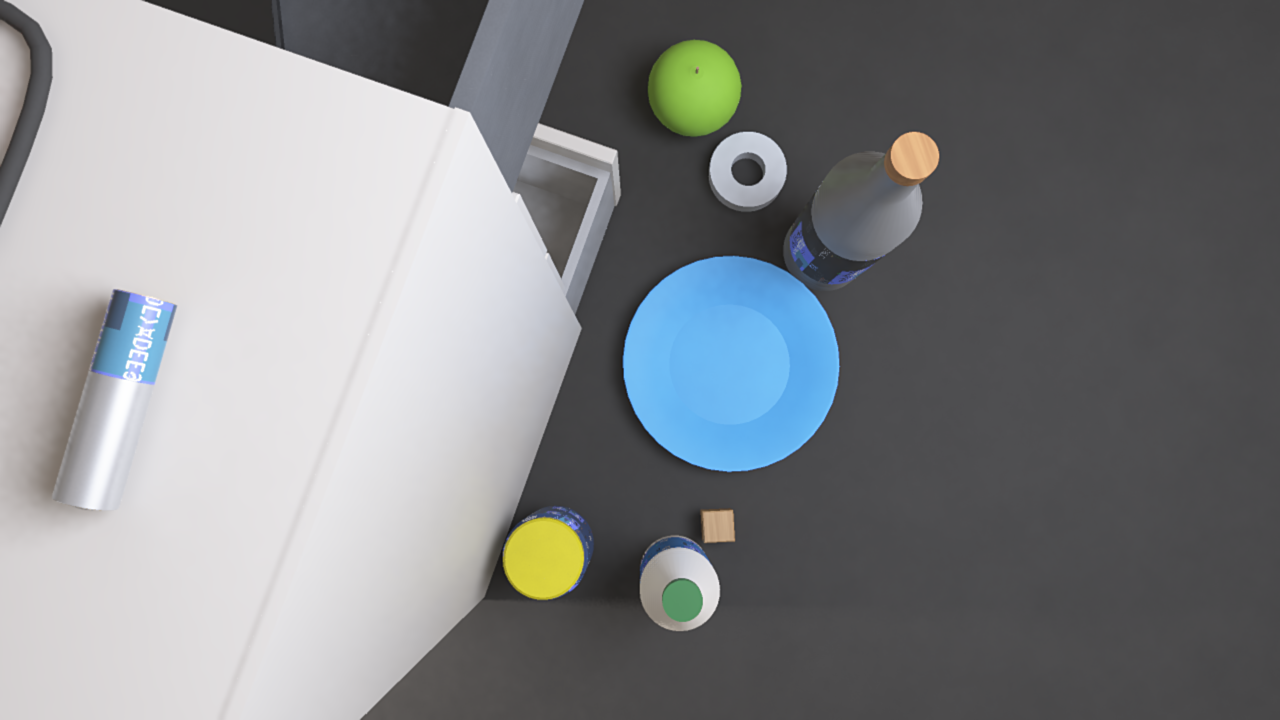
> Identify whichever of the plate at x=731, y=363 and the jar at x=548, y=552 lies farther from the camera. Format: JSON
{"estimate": "plate"}
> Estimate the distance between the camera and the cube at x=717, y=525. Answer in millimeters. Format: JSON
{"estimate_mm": 854}
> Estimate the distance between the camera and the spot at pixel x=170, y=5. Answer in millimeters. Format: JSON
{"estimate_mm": 454}
